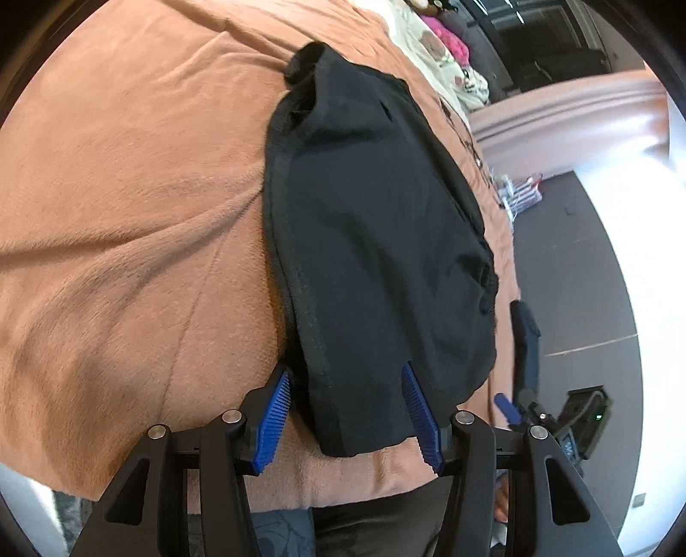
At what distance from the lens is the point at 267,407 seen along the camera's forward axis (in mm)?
81

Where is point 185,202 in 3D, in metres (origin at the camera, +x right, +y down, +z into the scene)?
(-0.065, -0.039, 0.090)

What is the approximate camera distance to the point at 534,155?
1.278 meters

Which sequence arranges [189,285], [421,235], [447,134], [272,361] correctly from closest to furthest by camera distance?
[189,285] < [272,361] < [421,235] < [447,134]

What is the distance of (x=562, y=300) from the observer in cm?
118.2

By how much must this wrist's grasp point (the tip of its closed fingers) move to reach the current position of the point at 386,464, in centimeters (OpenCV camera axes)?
(2.8, 7.2, 1.1)

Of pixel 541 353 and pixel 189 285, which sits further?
pixel 541 353

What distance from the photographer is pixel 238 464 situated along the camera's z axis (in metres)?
0.061

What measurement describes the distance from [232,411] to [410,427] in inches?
4.33

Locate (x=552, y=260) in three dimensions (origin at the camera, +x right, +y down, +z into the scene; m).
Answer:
(1.364, -0.235, 1.311)

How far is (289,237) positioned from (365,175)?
82 mm

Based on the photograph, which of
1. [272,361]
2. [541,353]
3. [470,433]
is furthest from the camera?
[541,353]

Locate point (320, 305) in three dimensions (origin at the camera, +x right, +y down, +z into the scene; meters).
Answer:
(-0.010, 0.004, 0.120)

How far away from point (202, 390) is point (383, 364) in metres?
0.091

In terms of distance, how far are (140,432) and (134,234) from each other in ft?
0.230

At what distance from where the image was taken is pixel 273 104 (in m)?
0.140

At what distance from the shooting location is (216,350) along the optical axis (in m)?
0.091

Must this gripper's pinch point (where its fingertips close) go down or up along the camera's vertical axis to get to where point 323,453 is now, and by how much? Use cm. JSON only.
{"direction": "down", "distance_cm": 4.0}

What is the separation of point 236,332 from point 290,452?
0.059m

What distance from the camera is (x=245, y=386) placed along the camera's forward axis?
0.097m

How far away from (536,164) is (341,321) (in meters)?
2.069

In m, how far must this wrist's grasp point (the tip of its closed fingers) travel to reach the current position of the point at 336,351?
0.016

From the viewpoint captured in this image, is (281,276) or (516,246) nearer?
(281,276)

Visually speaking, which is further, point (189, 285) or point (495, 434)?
point (189, 285)

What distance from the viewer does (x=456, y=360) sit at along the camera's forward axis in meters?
0.208

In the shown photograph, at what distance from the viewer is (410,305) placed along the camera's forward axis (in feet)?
0.528

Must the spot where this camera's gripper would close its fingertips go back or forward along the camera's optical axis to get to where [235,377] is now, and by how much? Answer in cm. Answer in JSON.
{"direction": "back", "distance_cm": 3.6}
